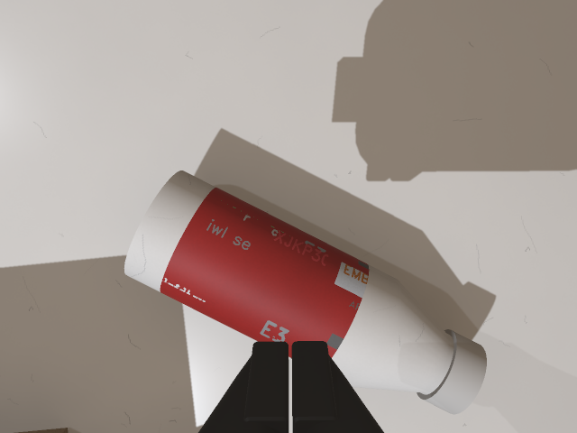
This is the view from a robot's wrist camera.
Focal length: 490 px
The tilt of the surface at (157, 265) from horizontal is 25 deg.
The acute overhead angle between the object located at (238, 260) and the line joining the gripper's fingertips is 27 deg.
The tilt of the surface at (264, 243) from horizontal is 38 deg.
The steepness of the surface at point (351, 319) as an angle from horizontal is 12 deg.
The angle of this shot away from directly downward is 3 deg.
